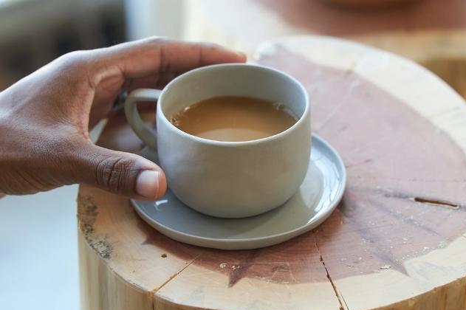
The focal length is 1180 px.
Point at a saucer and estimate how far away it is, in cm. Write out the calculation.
Pixel: (260, 225)
Edge pixels: (156, 229), (344, 190)
Apparent span = sqrt((344 - 156)**2 + (229 - 190)**2) = 192 px
Real span ~ 12.6 cm
Distance = focal length * real span / apparent span = 1180 * 12.6 / 192 = 77.4 cm
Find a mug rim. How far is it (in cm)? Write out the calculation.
Pixel: (237, 142)
Edge pixels: (156, 105), (308, 104)
Apparent span = sqrt((308 - 156)**2 + (105 - 104)**2) = 152 px
Real span ~ 10.1 cm
Distance = focal length * real span / apparent span = 1180 * 10.1 / 152 = 78.4 cm
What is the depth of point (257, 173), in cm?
74.3
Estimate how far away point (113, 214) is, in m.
0.789
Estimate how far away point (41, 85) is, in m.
0.796
